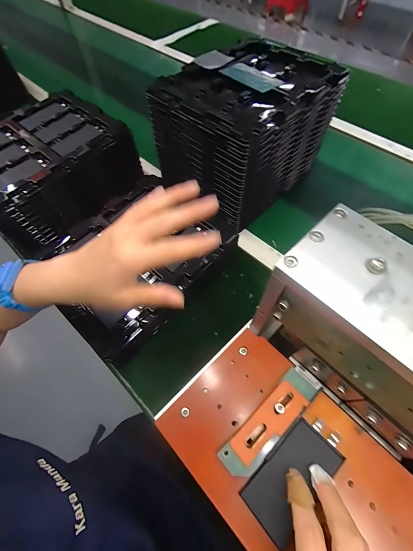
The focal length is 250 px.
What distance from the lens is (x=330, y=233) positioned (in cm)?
18.0

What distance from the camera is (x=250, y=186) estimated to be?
1.339 feet

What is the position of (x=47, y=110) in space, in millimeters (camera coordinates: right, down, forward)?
(-317, -328, 501)

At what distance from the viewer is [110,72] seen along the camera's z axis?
41.61 inches

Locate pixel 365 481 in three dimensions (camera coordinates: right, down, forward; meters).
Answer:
(0.138, 0.179, 0.218)

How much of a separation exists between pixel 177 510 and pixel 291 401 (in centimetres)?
33.9

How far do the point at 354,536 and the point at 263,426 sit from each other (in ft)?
0.282

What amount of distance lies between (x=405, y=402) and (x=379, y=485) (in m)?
0.111

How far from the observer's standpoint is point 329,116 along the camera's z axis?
454mm

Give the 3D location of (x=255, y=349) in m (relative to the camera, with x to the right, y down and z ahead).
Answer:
(0.054, 0.081, 0.275)

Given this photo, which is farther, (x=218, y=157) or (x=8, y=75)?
(x=8, y=75)

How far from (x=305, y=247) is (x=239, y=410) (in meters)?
0.175

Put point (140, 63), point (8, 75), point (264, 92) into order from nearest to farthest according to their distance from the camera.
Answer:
point (264, 92), point (8, 75), point (140, 63)

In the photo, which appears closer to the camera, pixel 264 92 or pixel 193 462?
pixel 193 462

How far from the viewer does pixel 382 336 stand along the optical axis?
145 mm

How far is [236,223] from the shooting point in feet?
1.504

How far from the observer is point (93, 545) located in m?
0.200

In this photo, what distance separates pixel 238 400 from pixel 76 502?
0.159m

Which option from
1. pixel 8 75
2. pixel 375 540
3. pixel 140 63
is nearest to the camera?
pixel 375 540

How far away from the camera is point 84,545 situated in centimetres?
19.5

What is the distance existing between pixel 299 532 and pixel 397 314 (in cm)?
16.5

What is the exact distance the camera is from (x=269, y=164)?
1.331 ft
